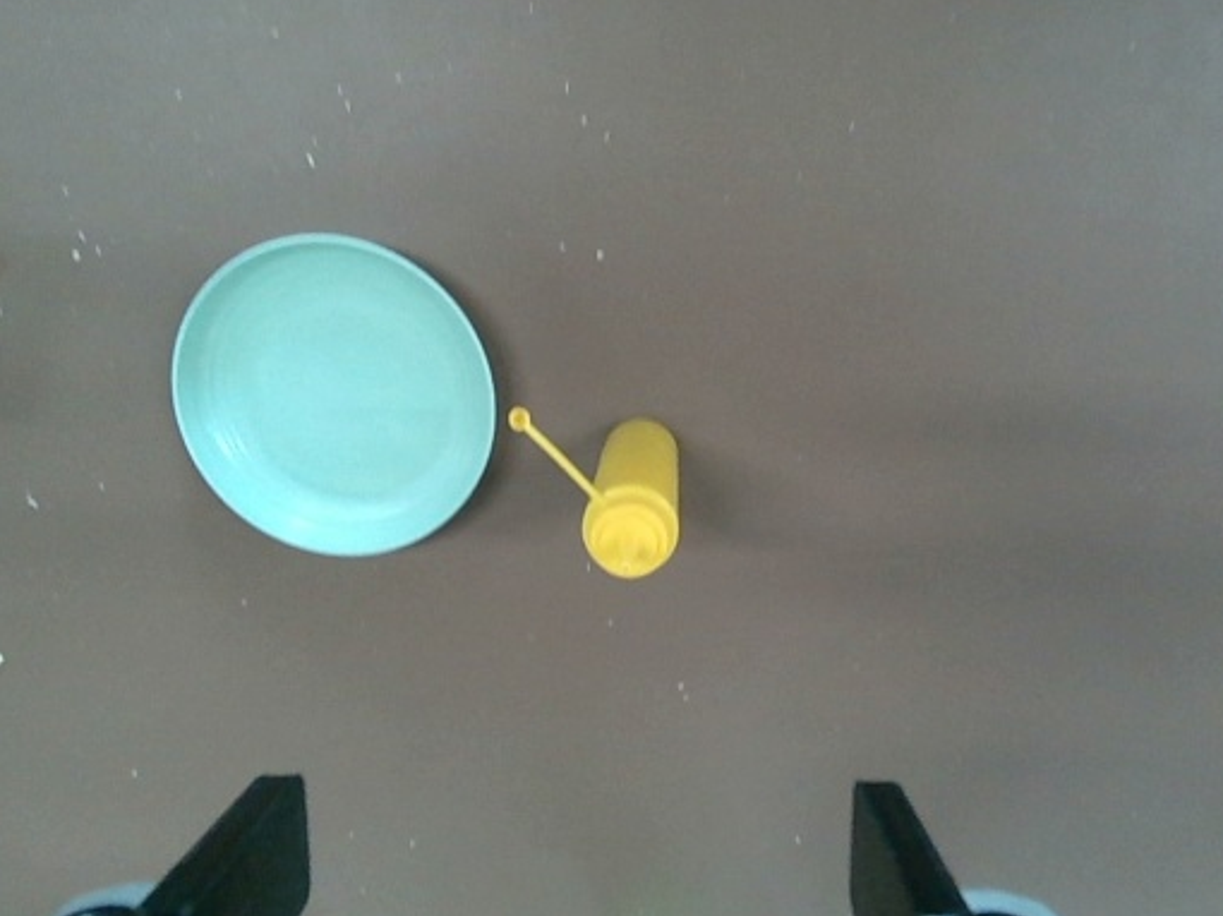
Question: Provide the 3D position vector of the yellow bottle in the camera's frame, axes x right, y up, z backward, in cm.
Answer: (-0.9, -1.6, -45.1)

